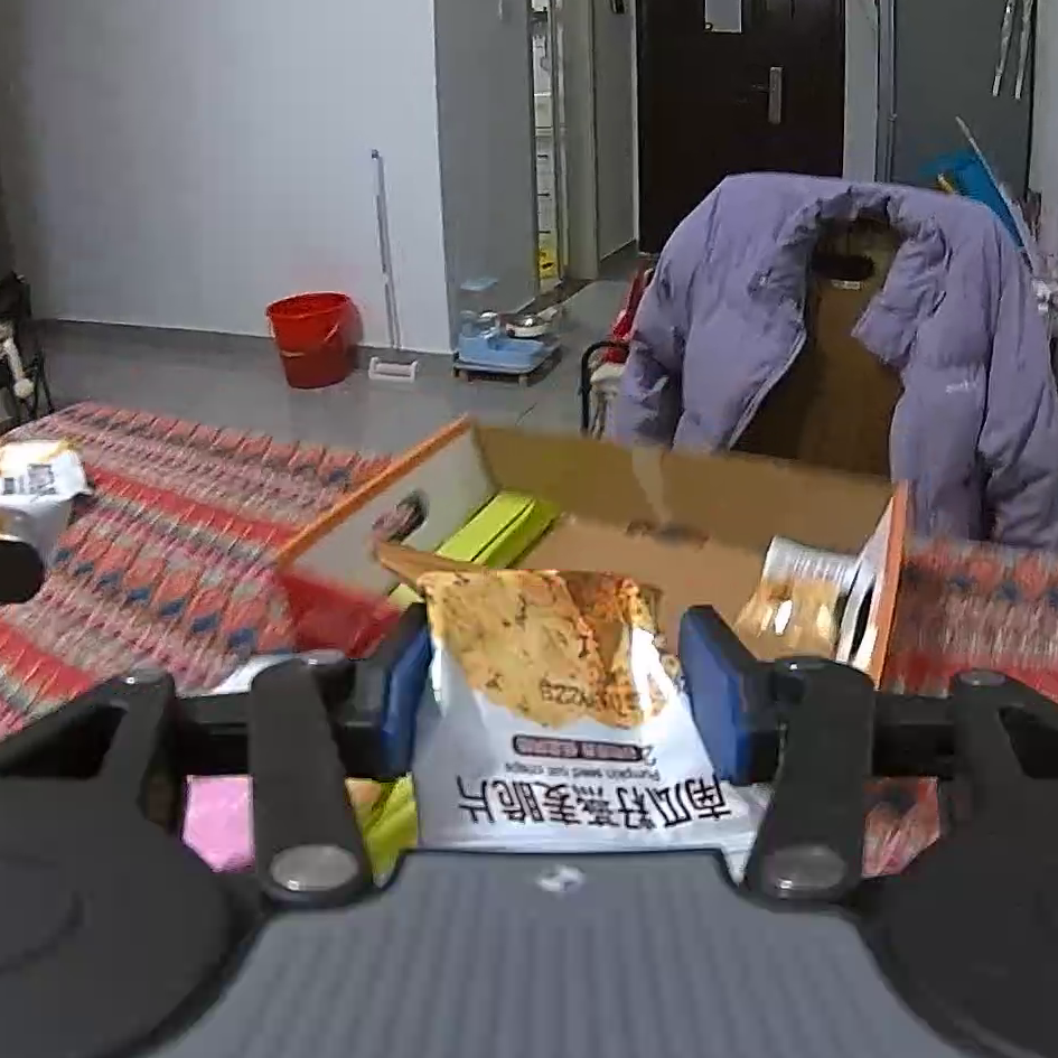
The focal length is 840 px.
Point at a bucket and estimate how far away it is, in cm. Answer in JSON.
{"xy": [320, 324], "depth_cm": 296.4}
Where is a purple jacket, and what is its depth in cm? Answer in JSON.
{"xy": [980, 446], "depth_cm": 104.3}
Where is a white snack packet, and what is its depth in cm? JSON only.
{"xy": [556, 733], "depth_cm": 11.4}
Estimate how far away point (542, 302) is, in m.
3.70
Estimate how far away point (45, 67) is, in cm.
322.5
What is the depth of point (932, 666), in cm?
44.9
